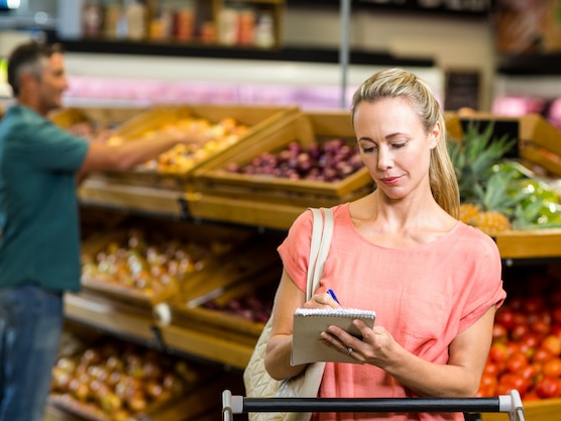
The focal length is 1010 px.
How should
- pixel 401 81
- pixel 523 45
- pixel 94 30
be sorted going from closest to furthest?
1. pixel 401 81
2. pixel 94 30
3. pixel 523 45

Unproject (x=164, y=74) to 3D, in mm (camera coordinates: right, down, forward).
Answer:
(-933, -1100, 8118)

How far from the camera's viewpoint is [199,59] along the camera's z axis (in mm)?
8352

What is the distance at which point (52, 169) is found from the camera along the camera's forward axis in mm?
4497

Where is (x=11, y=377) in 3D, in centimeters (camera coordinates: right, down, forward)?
(-121, 75, 451)

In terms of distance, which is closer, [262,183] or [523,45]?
[262,183]

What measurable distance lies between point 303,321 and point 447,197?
0.63 m

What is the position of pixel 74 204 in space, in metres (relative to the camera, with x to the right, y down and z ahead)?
(-0.96, -0.03, 4.69)

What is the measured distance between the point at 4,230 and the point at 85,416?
122 cm

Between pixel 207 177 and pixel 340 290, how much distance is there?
7.48ft

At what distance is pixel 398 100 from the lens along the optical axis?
2234 millimetres

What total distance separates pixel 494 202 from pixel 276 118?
149 cm

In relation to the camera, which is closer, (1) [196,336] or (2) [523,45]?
(1) [196,336]

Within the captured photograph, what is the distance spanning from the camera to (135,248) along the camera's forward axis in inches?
220

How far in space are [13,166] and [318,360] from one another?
2.73 metres

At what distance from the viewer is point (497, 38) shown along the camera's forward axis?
13.0 m

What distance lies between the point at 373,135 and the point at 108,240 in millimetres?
3820

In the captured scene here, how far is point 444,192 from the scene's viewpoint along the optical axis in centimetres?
247

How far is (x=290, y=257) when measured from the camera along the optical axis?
7.79 feet

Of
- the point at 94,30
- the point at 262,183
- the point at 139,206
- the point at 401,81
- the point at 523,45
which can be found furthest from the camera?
the point at 523,45

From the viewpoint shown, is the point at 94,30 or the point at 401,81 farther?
the point at 94,30

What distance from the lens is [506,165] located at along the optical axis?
4163 millimetres

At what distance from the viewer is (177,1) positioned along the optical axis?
34.7 feet
